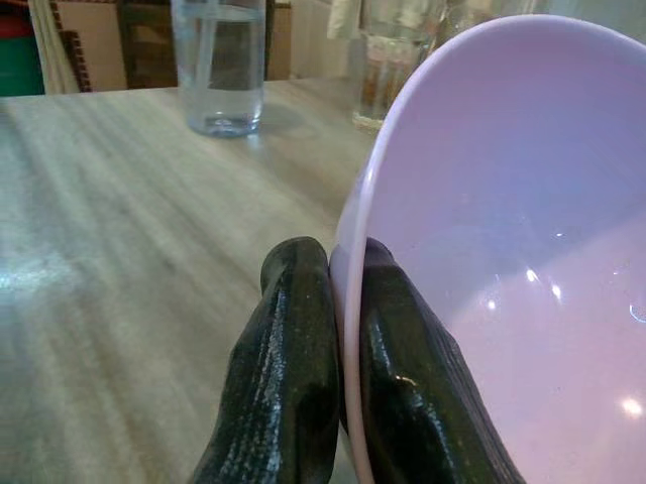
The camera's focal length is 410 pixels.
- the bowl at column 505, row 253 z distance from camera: 0.144m
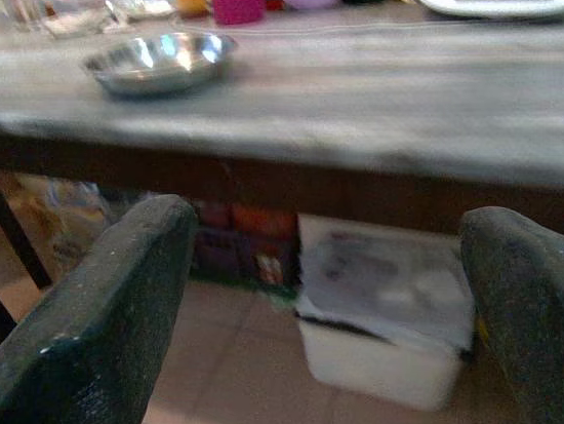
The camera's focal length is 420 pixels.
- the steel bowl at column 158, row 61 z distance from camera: 0.476m
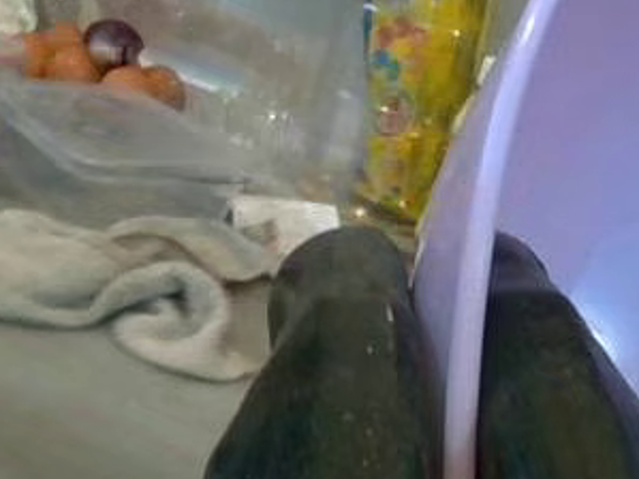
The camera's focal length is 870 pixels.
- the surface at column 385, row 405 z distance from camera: 0.062m
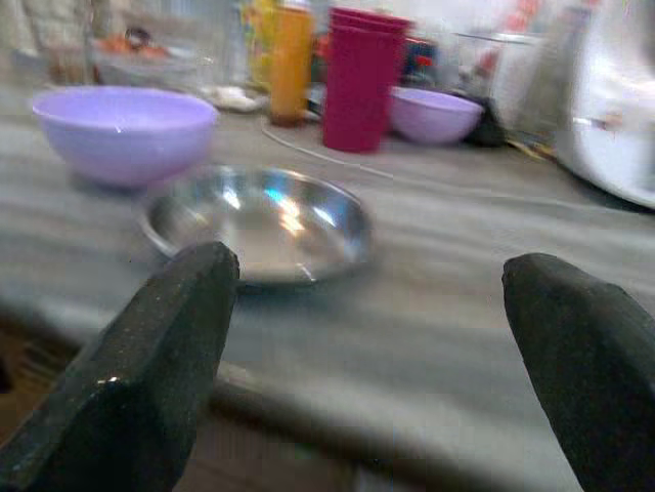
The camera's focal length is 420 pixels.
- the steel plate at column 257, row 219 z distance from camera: 0.304m
